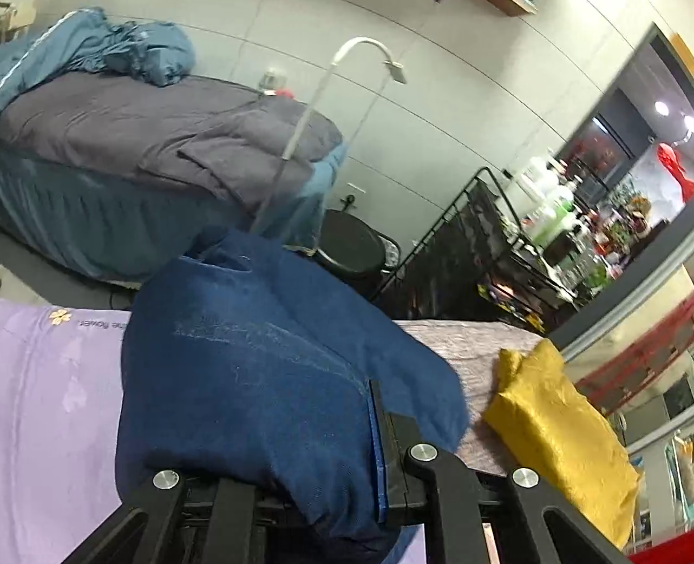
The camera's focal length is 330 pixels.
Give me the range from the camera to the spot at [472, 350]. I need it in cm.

Somewhere near 65.0 cm.

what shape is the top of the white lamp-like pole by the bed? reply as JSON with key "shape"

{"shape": "curved hook"}

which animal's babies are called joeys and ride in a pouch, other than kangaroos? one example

Koala

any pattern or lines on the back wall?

The pale grey wall is divided into large panels by thin dark seam lines.

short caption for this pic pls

Gripper handling navy fabric near a bed

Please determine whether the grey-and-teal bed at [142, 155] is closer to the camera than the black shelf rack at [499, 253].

Yes.

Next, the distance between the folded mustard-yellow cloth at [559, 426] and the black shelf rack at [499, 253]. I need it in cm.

Estimated: 55.9 cm.

